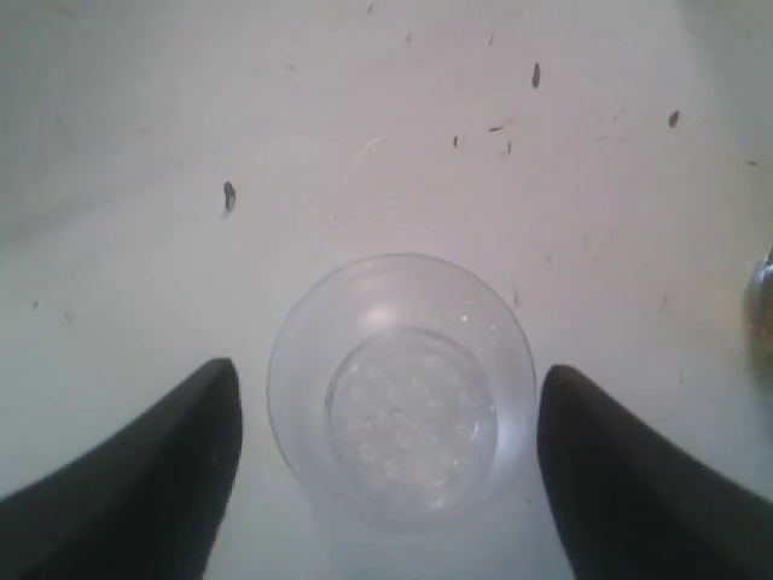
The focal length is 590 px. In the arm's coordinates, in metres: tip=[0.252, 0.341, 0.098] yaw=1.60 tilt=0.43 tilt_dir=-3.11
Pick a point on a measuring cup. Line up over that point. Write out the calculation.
Measuring cup: at (400, 388)
Spot straight below the gripper: (384, 377)
Offset right in the picture: about 0.006 m
Offset up in the picture: about -0.004 m
Picture right, in the arm's axes = (cos(yaw), sin(yaw)) = (cos(1.60), sin(1.60)) = (-0.029, 1.000)
Picture up, in the arm's axes = (-sin(yaw), cos(yaw)) = (-1.000, -0.029)
Move = offset right * picture right + offset up * picture up = 0.006 * (-0.029, 1.000) + (-0.004) * (-1.000, -0.029) = (0.004, 0.006) m
Goal = tip + move = (0.252, 0.341) + (0.004, 0.006) = (0.256, 0.347) m
Length of the move = sqrt(0.004^2 + 0.006^2) = 0.007 m
Already lined up (within 0.02 m)? 0.007 < 0.02, so yes
